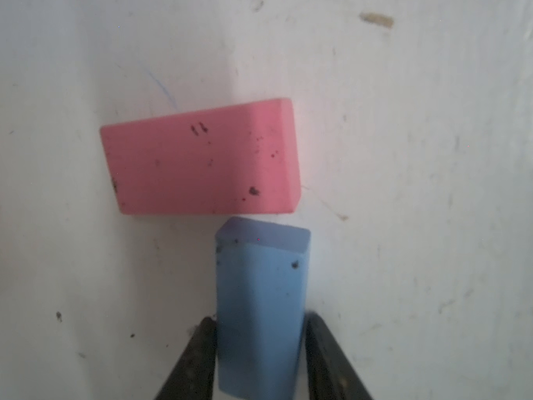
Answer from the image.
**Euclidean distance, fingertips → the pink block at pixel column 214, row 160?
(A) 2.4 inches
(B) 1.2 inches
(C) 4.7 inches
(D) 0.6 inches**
(A)

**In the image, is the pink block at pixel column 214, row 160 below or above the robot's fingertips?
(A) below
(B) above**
(B)

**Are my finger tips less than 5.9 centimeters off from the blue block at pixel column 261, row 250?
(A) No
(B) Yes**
(B)

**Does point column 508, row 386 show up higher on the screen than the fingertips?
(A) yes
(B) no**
(B)

